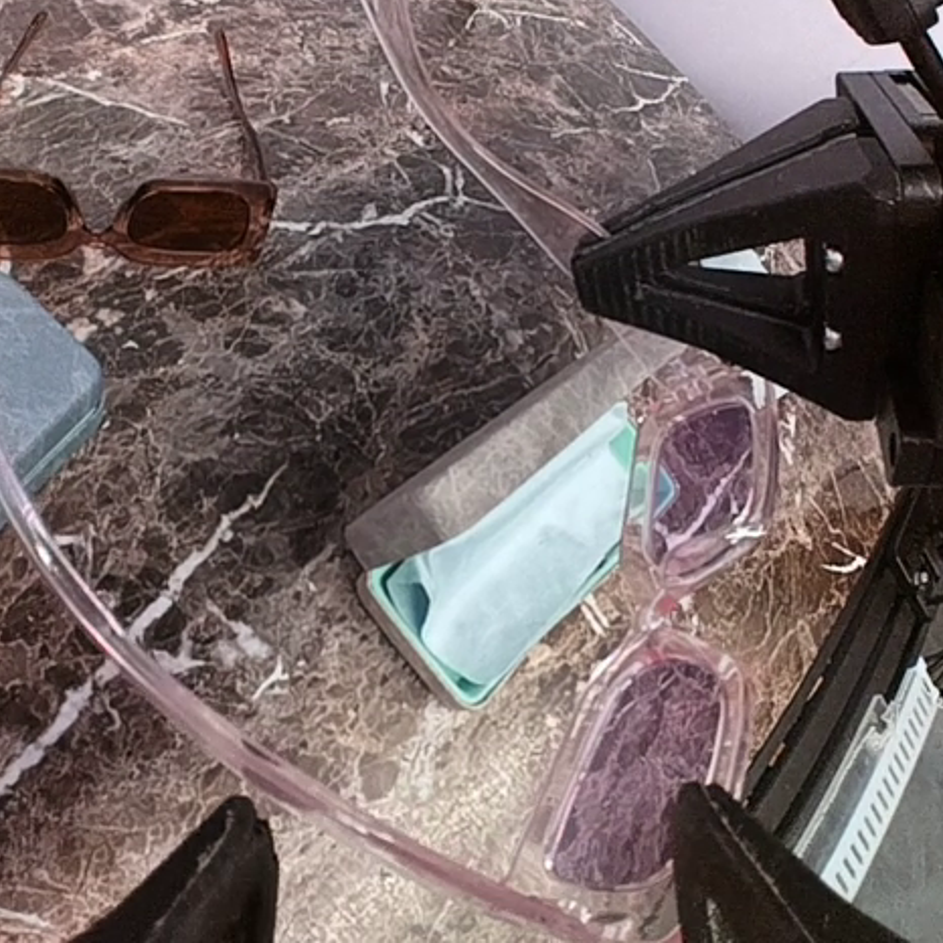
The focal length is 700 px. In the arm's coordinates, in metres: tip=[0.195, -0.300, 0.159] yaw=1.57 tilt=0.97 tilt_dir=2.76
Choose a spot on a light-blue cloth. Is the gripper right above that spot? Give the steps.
Light-blue cloth: pixel (492, 589)
Spot straight below the gripper: (268, 794)
Error right in the picture ≈ 0.083 m
Error up in the picture ≈ 0.082 m
Picture right, in the arm's axes = (cos(yaw), sin(yaw)) = (cos(1.57), sin(1.57)) = (0.001, 1.000)
Picture up, in the arm's axes = (-sin(yaw), cos(yaw)) = (-1.000, 0.001)
Move = error right · picture right + error up · picture up = 0.083 · (0.001, 1.000) + 0.082 · (-1.000, 0.001) = (-0.082, 0.083) m
Target = tip + move = (0.195, -0.300) + (-0.082, 0.083) = (0.113, -0.217) m
Distance to move = √((-0.082)² + 0.083²) = 0.117 m
Lined up (within 0.02 m)? 0.117 ≥ 0.02, so no
